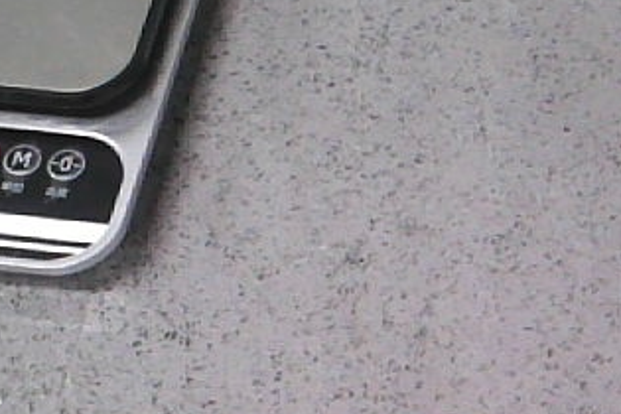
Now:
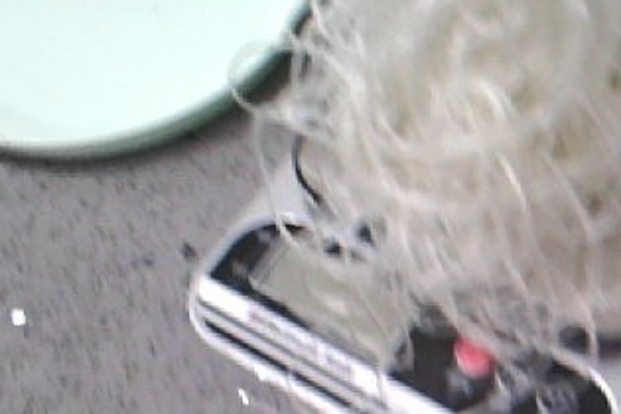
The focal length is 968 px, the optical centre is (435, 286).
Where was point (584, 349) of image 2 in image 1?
[81, 117]
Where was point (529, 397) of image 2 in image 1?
[40, 172]
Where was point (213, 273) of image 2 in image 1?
out of view
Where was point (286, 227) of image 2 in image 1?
out of view
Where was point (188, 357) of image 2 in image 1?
out of view
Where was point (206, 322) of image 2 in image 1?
out of view
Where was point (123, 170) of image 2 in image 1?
out of view
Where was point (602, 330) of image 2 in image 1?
[81, 87]
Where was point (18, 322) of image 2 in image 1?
out of view
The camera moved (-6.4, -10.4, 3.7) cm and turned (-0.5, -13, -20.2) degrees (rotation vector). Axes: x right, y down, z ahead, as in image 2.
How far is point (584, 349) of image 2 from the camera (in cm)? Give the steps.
Match in image 1: (81, 117)
Lens distortion: small
With the camera's turn undone = (81, 117) rotated by (0.5, 13, 20.2) degrees = (386, 47)
Parallax in y = 47 − 349 = -302 px
Pixels from centre = 47 − 286 = -239 px
Depth = (focal length × move down − pixels from centre × move ahead) / parallax = (968 × (-10.4) − (-239) × 3.7) / (-302) = (-10067.2 − (-884.3)) / (-302) = -9182.9 / (-302) = 30.4 cm
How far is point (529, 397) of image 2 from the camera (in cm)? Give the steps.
Match in image 1: (40, 172)
Lens distortion: small
With the camera's turn undone = (40, 172) rotated by (0.5, 13, 20.2) degrees = (334, 85)
Parallax in y = 85 − 397 = -312 px
Pixels from centre = 85 − 286 = -201 px
Depth = (focal length × move down − pixels from centre × move ahead) / parallax = (968 × (-10.4) − (-201) × 3.7) / (-312) = (-10067.2 − (-743.7)) / (-312) = -9323.5 / (-312) = 29.9 cm
